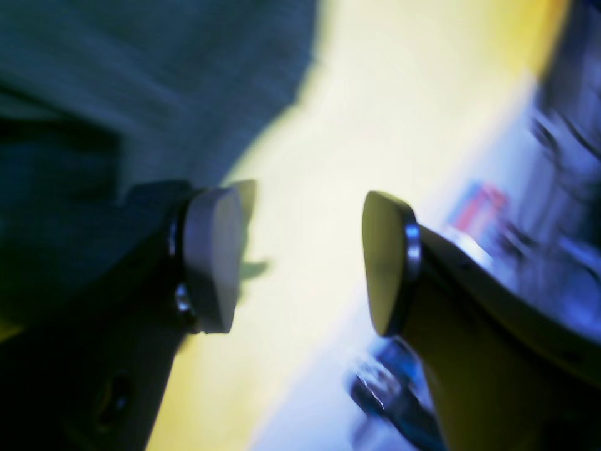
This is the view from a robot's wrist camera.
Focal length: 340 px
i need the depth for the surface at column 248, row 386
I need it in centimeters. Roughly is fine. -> About 26 cm.
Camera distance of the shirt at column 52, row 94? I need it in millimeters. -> The depth is 119 mm.
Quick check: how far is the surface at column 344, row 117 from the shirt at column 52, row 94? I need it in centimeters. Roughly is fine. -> approx 16 cm
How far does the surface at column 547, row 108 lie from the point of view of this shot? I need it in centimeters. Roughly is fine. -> 47 cm.
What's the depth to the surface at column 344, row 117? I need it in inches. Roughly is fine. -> Looks like 9 in.
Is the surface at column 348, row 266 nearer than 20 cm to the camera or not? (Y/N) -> N.
